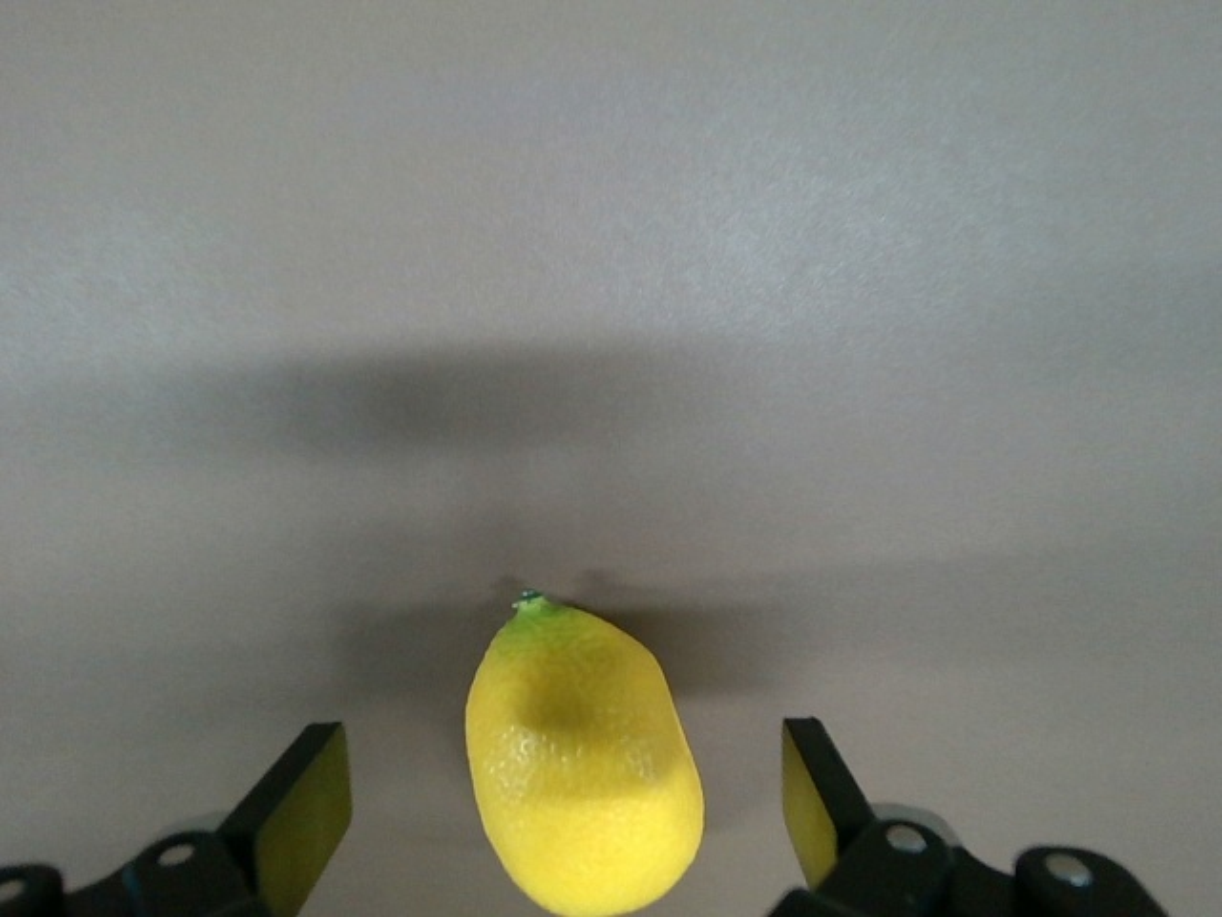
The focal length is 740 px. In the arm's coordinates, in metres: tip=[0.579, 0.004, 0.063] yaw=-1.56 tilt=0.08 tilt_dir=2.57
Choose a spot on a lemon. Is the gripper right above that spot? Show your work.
Lemon: pixel (583, 768)
Going straight down, the gripper lands at: (577, 672)
Error right in the picture ≈ 0.002 m
Error up in the picture ≈ -0.020 m
Picture right, in the arm's axes = (cos(yaw), sin(yaw)) = (cos(-1.56), sin(-1.56)) = (0.011, -1.000)
Picture up, in the arm's axes = (-sin(yaw), cos(yaw)) = (1.000, 0.011)
Move = error right × picture right + error up × picture up = 0.002 × (0.011, -1.000) + (-0.020) × (1.000, 0.011) = (-0.020, -0.002) m
Goal = tip + move = (0.579, 0.004) + (-0.020, -0.002) = (0.559, 0.002) m
Length of the move = √((-0.020)² + (-0.002)²) = 0.02010 m
Lined up (within 0.02 m)? 0.02010 ≥ 0.02, so no
